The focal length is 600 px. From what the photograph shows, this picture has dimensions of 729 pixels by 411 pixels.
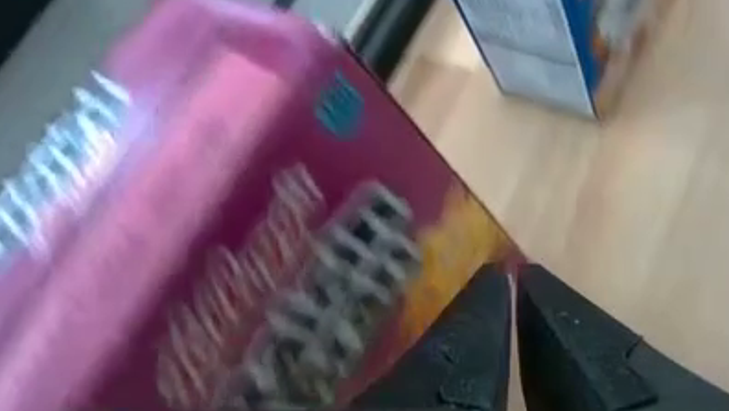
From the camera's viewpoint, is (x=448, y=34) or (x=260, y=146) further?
(x=448, y=34)

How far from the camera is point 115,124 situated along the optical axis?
8.5 cm

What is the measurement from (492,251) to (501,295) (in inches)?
1.99

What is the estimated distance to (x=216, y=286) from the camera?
0.08 m

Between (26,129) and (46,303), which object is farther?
(26,129)

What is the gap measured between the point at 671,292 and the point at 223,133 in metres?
0.13

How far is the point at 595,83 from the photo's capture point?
0.555 ft

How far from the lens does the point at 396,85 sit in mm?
285

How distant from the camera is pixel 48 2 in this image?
7.416 feet

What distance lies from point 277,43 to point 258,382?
0.05 metres

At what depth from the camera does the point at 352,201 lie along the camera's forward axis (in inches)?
3.65

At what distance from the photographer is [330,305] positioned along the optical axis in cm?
9.6

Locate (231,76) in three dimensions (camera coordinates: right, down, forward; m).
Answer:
(-0.017, -0.017, 0.081)

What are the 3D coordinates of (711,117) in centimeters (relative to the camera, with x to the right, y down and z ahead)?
(10.7, -2.7, 16.9)

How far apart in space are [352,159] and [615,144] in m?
0.12

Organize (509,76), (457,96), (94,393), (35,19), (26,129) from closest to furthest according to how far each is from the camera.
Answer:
(94,393), (509,76), (457,96), (26,129), (35,19)

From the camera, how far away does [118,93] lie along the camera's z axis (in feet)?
0.28
